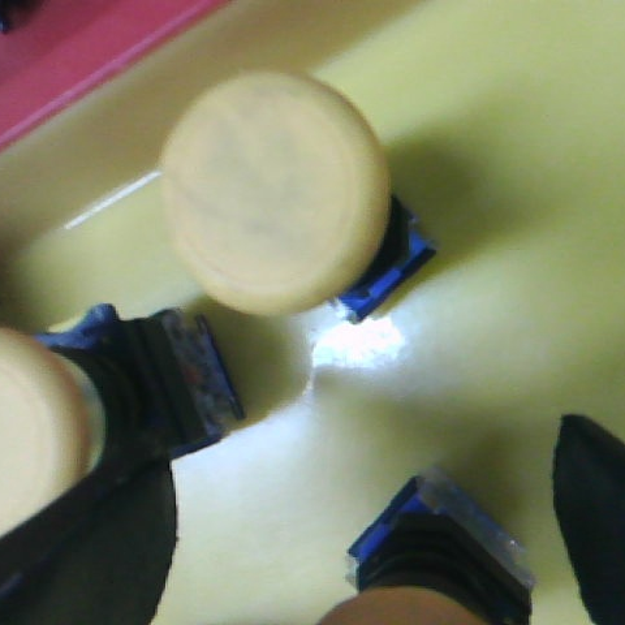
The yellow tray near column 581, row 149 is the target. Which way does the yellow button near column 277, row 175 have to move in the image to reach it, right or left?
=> Right.
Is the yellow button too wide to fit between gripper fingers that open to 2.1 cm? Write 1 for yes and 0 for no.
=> 1
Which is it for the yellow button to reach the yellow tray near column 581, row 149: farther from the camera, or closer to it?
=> Farther.
